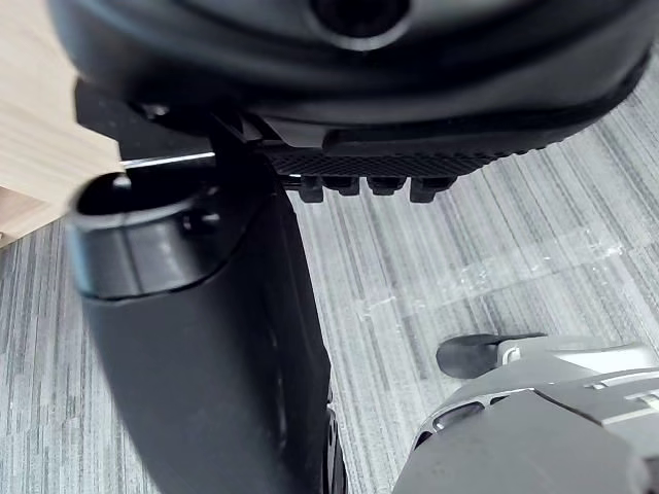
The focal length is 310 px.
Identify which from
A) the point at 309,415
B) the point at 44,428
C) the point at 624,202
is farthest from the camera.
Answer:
the point at 44,428

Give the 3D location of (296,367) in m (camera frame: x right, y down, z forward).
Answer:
(-0.008, 0.023, 0.062)

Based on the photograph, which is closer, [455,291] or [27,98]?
[27,98]

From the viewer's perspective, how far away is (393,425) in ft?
1.851

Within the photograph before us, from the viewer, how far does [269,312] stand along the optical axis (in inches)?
2.02

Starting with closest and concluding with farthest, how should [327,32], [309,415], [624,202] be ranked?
[327,32], [309,415], [624,202]

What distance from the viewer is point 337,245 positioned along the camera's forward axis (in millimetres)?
680

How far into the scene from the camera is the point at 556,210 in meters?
0.556

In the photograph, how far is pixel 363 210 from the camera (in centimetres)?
68.0

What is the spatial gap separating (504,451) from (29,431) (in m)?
1.250

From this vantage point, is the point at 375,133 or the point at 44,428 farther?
the point at 44,428

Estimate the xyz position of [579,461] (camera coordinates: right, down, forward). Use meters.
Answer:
(0.090, 0.078, 0.114)

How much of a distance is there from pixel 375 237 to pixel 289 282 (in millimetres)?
600

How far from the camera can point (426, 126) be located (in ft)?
0.201

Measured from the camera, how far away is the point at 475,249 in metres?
0.587

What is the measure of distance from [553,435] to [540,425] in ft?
0.036

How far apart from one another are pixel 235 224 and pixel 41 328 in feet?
4.131

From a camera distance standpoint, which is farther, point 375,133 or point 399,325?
point 399,325

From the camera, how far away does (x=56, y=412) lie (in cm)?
81.9

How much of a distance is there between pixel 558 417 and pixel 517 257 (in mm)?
472

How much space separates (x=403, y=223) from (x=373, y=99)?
60.7 cm

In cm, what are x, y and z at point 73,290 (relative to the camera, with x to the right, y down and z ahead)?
(-78.4, 11.1, 90.4)

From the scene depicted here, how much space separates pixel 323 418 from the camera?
0.082 meters
